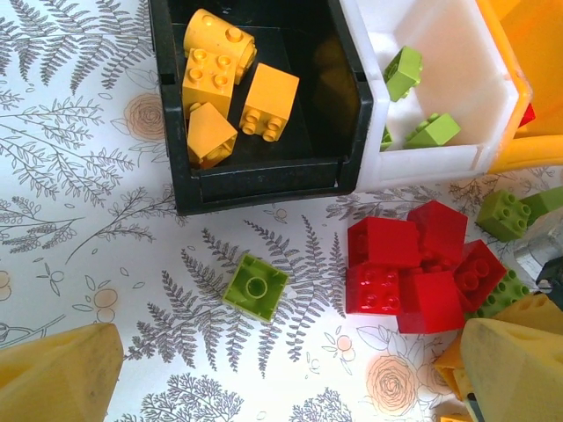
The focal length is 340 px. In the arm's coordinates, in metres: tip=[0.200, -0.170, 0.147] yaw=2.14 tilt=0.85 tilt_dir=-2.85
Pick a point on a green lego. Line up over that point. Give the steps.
Green lego: at (255, 289)
Going straight down, the gripper lands at: (227, 337)
Offset right in the picture ≈ 0.014 m
Offset up in the picture ≈ 0.028 m
Picture right, in the arm's axes = (cos(yaw), sin(yaw)) = (cos(2.14), sin(2.14)) = (-0.539, 0.842)
Picture up, in the arm's axes = (-sin(yaw), cos(yaw)) = (-0.842, -0.539)
Move = offset right × picture right + offset up × picture up = 0.014 × (-0.539, 0.842) + 0.028 × (-0.842, -0.539) = (-0.031, -0.003) m
Goal = tip + move = (0.200, -0.170) + (-0.031, -0.003) = (0.169, -0.173) m
Distance to move = √((-0.031)² + (-0.003)²) = 0.031 m
Lined up already (within 0.02 m)? 0.031 ≥ 0.02, so no
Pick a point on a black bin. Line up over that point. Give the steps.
Black bin: at (303, 40)
Going straight down, the gripper lands at: (227, 337)
Offset right in the picture ≈ 0.043 m
Offset up in the picture ≈ 0.211 m
Picture right, in the arm's axes = (cos(yaw), sin(yaw)) = (cos(2.14), sin(2.14)) = (-0.539, 0.842)
Picture up, in the arm's axes = (-sin(yaw), cos(yaw)) = (-0.842, -0.539)
Move = offset right × picture right + offset up × picture up = 0.043 × (-0.539, 0.842) + 0.211 × (-0.842, -0.539) = (-0.201, -0.078) m
Goal = tip + move = (0.200, -0.170) + (-0.201, -0.078) = (-0.001, -0.248) m
Distance to move = √((-0.201)² + (-0.078)²) = 0.216 m
Lined up already (within 0.02 m)? 0.216 ≥ 0.02, so no
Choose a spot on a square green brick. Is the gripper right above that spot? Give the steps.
Square green brick: at (503, 215)
Going straight down, the gripper lands at: (227, 337)
Offset right in the picture ≈ 0.218 m
Offset up in the picture ≈ 0.090 m
Picture right, in the arm's axes = (cos(yaw), sin(yaw)) = (cos(2.14), sin(2.14)) = (-0.539, 0.842)
Picture up, in the arm's axes = (-sin(yaw), cos(yaw)) = (-0.842, -0.539)
Move = offset right × picture right + offset up × picture up = 0.218 × (-0.539, 0.842) + 0.090 × (-0.842, -0.539) = (-0.193, 0.135) m
Goal = tip + move = (0.200, -0.170) + (-0.193, 0.135) = (0.007, -0.035) m
Distance to move = √((-0.193)² + 0.135²) = 0.236 m
Lined up (within 0.02 m)? 0.236 ≥ 0.02, so no
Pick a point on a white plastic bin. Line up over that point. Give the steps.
White plastic bin: at (466, 81)
Going straight down, the gripper lands at: (227, 337)
Offset right in the picture ≈ 0.173 m
Offset up in the picture ≈ 0.189 m
Picture right, in the arm's axes = (cos(yaw), sin(yaw)) = (cos(2.14), sin(2.14)) = (-0.539, 0.842)
Picture up, in the arm's axes = (-sin(yaw), cos(yaw)) = (-0.842, -0.539)
Move = offset right × picture right + offset up × picture up = 0.173 × (-0.539, 0.842) + 0.189 × (-0.842, -0.539) = (-0.252, 0.044) m
Goal = tip + move = (0.200, -0.170) + (-0.252, 0.044) = (-0.052, -0.126) m
Distance to move = √((-0.252)² + 0.044²) = 0.256 m
Lined up already (within 0.02 m)? 0.256 ≥ 0.02, so no
